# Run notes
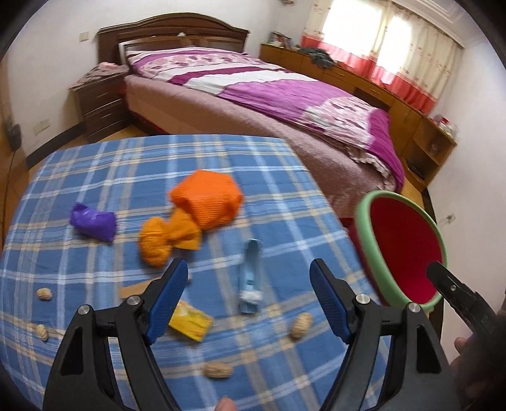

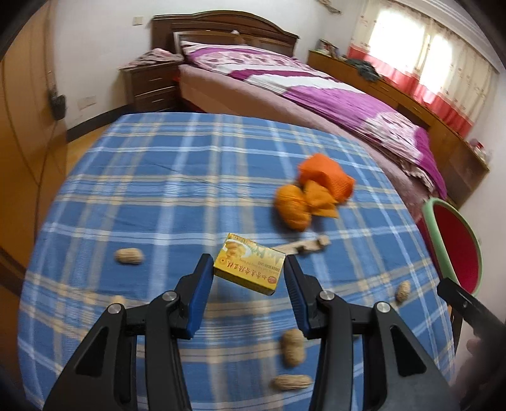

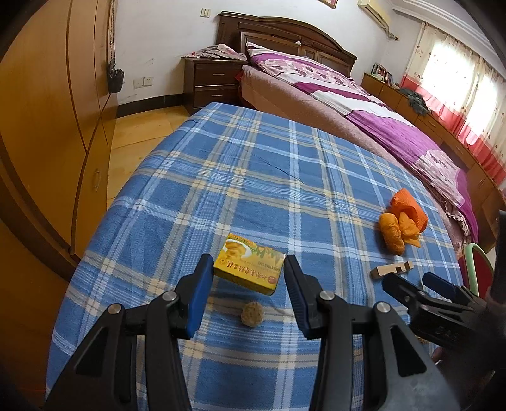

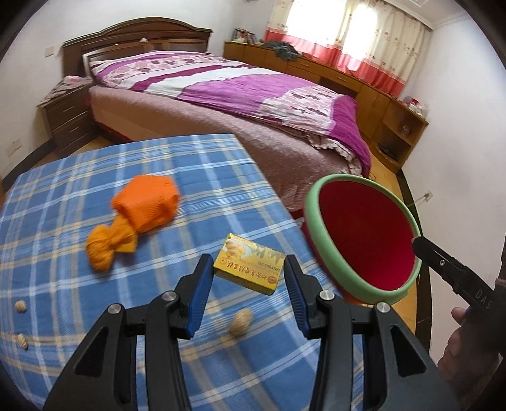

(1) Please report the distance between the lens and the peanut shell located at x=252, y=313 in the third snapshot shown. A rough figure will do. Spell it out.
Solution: one hundred twenty-two millimetres
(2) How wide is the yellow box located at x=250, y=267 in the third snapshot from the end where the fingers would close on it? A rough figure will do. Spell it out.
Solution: thirty-nine millimetres
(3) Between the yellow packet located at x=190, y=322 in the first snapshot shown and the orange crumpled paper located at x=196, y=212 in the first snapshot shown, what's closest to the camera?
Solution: the yellow packet
